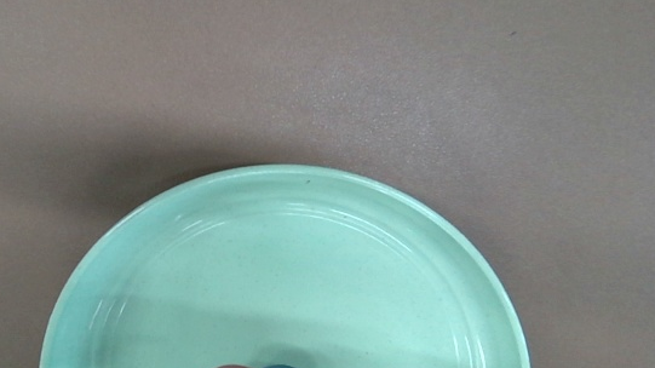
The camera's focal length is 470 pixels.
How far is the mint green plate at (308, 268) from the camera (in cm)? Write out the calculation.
Real size: about 17.9 cm
Opposite edges: (57, 303), (520, 331)
Size in pixels = sqrt((520 - 57)^2 + (331 - 303)^2) = 464 px
Distance from the camera = focal length * real size / size in pixels = 470 * 17.9 / 464 = 18.1 cm
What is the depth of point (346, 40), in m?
0.188
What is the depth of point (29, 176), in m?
0.199
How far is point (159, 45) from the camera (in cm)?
19.0
